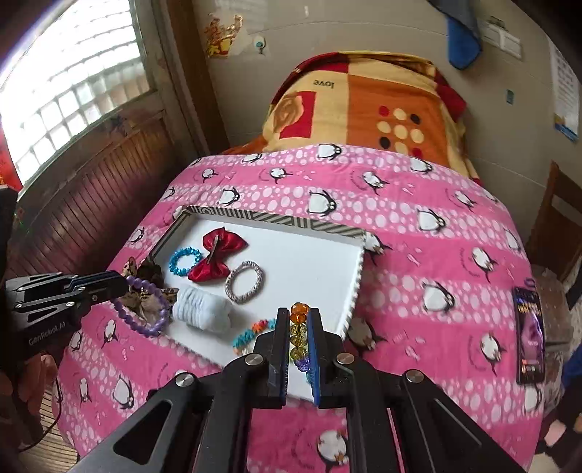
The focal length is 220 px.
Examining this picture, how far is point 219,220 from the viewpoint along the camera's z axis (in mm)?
366

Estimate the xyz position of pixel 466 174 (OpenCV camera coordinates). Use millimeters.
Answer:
(370, -174, 349)

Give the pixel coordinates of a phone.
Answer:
(529, 334)

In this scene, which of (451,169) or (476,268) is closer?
(476,268)

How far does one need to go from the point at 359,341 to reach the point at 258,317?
0.118 m

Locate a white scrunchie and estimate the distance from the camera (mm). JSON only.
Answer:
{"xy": [202, 309], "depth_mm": 231}

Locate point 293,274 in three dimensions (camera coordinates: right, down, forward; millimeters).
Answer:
(1, 23, 285)

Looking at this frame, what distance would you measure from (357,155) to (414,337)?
32.6 centimetres

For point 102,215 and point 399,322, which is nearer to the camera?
point 399,322

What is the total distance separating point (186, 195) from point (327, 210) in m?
0.297

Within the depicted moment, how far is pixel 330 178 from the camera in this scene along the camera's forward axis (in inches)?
14.71

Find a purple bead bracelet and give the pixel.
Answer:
[145,305]

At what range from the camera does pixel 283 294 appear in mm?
269

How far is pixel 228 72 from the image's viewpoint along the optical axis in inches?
20.80

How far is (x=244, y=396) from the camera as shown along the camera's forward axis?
0.181 feet

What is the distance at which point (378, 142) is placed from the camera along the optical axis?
1.287 feet

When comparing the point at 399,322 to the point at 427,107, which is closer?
the point at 399,322

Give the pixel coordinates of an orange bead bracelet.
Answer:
(298, 327)

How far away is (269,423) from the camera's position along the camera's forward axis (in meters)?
0.178

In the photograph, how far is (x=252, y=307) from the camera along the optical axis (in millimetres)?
263

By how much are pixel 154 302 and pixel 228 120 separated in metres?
0.730
